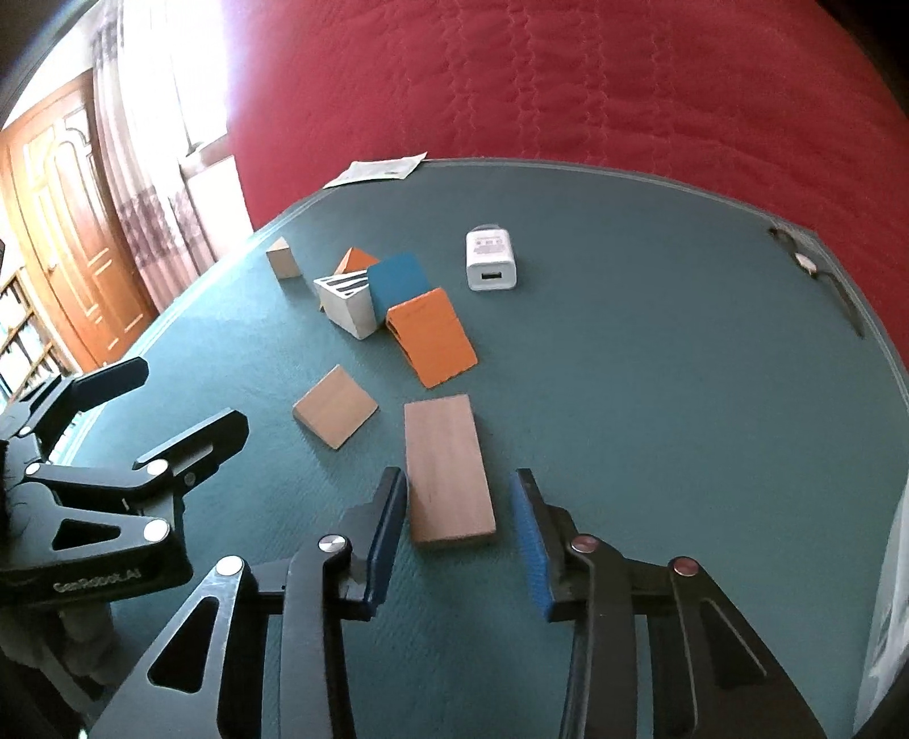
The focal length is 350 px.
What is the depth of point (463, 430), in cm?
12.6
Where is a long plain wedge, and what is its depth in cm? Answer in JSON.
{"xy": [449, 472], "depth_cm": 11.6}
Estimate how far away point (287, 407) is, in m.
0.165
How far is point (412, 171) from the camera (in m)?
0.431
